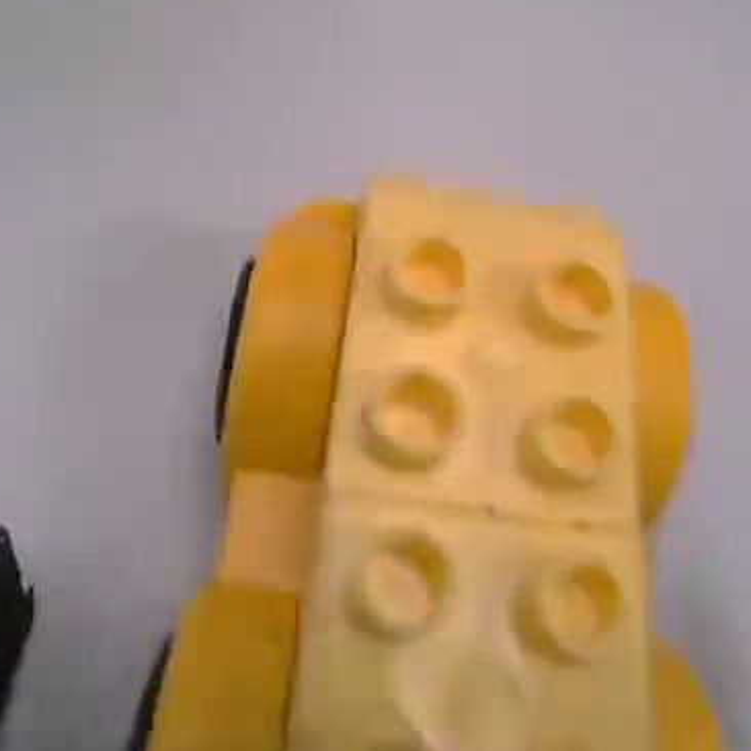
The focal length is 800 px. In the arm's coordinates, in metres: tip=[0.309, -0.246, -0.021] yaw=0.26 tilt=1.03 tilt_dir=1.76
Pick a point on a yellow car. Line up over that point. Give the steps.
Yellow car: at (487, 477)
Where the gripper would land: (415, 569)
Gap right in the image ≈ 0.004 m
Gap up in the image ≈ 0.004 m
Image right, in the arm's axes = (cos(yaw), sin(yaw)) = (cos(0.26), sin(0.26)) = (0.966, 0.257)
Image up, in the arm's axes = (-sin(yaw), cos(yaw)) = (-0.257, 0.966)
Move = gap right * image right + gap up * image up = 0.004 * (0.966, 0.257) + 0.004 * (-0.257, 0.966) = (0.003, 0.005) m
Goal = tip + move = (0.309, -0.246) + (0.003, 0.005) = (0.312, -0.241) m
Distance to move = sqrt(0.003^2 + 0.005^2) = 0.006 m
Lined up already (within 0.02 m)? 0.006 < 0.02, so yes
